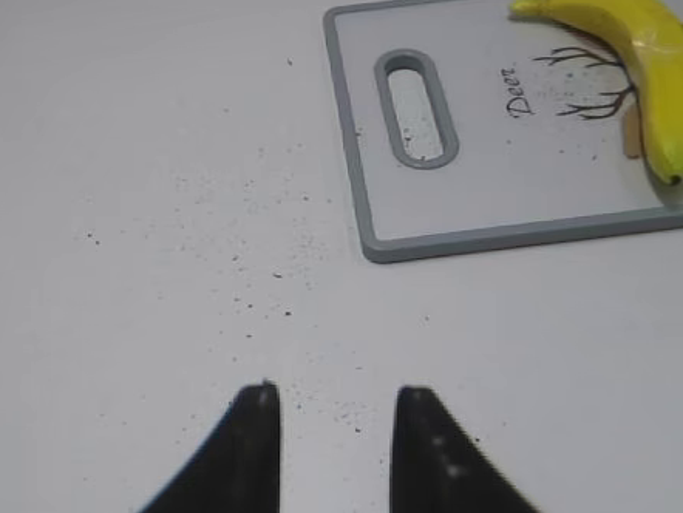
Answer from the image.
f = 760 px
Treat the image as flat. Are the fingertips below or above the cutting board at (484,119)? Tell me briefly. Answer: The fingertips appear below the cutting board at (484,119) in the image.
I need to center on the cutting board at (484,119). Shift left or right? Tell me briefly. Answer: My answer: right.
